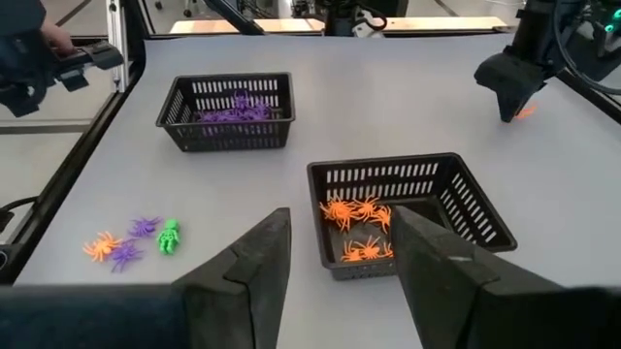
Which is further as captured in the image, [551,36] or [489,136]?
[489,136]

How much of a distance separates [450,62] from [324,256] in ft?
1.519

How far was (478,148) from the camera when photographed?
0.394 metres

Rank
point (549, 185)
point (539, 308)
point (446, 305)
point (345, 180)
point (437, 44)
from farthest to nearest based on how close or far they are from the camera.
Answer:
point (437, 44), point (549, 185), point (345, 180), point (446, 305), point (539, 308)

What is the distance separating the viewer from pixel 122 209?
0.323 metres

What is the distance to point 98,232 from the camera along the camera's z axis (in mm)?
304

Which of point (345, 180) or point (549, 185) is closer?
point (345, 180)

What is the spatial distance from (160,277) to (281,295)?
0.230 metres

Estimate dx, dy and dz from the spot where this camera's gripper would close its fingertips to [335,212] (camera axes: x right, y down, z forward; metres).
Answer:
(0.014, 0.021, 0.198)

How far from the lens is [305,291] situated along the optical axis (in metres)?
0.267

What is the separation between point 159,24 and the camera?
0.586m

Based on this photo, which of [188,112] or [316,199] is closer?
[316,199]

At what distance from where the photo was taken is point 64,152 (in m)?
0.383

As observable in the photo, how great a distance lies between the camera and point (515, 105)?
37.8 centimetres

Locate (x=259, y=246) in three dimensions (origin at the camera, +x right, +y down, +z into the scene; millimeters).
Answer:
(-12, 18, 75)

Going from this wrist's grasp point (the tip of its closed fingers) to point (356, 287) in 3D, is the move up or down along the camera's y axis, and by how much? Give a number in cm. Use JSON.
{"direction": "down", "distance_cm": 8.1}

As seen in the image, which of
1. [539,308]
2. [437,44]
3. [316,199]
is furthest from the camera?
[437,44]

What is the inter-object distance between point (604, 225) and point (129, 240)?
469mm

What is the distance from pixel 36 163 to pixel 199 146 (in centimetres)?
19.3

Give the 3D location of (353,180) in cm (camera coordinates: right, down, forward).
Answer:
(4.3, 0.9, 31.2)

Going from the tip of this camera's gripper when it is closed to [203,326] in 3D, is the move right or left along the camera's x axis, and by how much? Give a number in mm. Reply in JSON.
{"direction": "left", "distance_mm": 24}

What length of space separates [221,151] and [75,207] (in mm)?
161

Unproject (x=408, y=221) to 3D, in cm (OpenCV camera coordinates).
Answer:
(2.8, 1.4, 9.1)

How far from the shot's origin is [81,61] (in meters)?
0.304

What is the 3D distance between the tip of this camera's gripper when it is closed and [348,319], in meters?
0.175

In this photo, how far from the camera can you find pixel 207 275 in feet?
0.201

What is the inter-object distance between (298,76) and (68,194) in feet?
1.132
